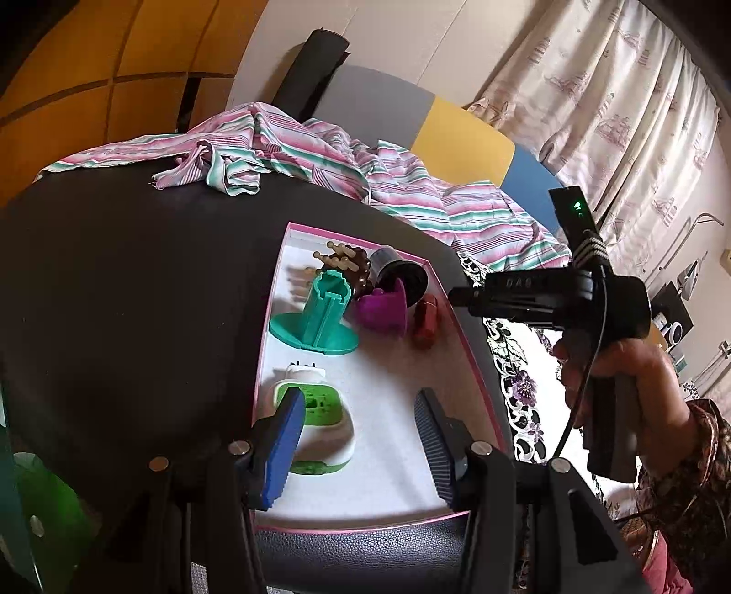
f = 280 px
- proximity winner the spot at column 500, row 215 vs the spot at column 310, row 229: the spot at column 310, row 229
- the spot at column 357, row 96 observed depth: 776 mm
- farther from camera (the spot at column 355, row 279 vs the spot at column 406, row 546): the spot at column 355, row 279
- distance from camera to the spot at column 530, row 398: 297 mm
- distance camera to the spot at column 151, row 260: 224 mm
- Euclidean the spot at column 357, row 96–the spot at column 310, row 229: 836 mm
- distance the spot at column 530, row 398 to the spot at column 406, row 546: 247 mm
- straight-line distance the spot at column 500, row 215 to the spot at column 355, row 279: 757 mm
